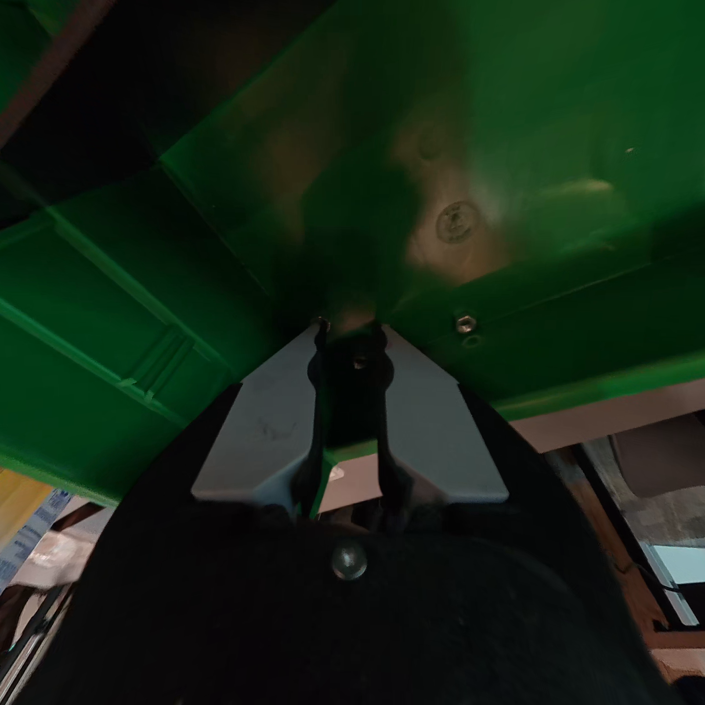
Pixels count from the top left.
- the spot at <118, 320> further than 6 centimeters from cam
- Yes.
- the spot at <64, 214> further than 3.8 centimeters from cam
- Yes.
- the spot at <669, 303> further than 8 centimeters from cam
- Yes.
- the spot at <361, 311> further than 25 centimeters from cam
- No.
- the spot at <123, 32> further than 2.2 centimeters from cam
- Yes.
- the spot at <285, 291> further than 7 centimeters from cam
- Yes.
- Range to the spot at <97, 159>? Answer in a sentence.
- Along the camera's viewing axis, the spot at <97, 159> is 7.7 centimeters out.
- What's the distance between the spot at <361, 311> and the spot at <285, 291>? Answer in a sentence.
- The spot at <361, 311> and the spot at <285, 291> sit about 4.0 centimeters from each other.
